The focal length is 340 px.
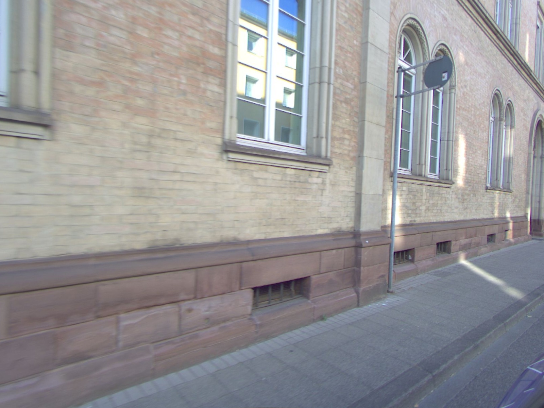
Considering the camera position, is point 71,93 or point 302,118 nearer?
point 71,93

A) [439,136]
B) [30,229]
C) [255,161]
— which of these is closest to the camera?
[30,229]

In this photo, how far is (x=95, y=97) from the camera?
2.29m

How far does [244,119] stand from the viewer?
12.7 ft

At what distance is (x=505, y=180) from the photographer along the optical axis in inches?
446

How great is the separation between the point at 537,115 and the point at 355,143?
12.7m

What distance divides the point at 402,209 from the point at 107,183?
201 inches

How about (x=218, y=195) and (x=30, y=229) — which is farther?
(x=218, y=195)

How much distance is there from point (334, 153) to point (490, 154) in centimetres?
866

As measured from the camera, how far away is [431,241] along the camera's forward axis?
6724 millimetres

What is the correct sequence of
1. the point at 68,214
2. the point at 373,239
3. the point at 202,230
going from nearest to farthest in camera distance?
the point at 68,214 < the point at 202,230 < the point at 373,239

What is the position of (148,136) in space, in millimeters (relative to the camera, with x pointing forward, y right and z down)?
(2563, -949, -498)

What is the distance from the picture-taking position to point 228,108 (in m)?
3.04

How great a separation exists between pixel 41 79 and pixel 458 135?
8.09 metres

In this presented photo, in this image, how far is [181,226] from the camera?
2779 mm

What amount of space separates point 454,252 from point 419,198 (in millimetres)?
2046

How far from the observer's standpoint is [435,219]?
23.0 ft

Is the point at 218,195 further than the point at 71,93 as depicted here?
Yes

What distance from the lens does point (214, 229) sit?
3.02m

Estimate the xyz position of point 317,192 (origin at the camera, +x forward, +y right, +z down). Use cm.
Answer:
(395, 53, -13)

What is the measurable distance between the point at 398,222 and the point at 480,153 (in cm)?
452

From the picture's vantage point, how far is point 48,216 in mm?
2126

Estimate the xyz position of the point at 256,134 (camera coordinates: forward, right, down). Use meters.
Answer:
(3.95, -0.18, -0.79)
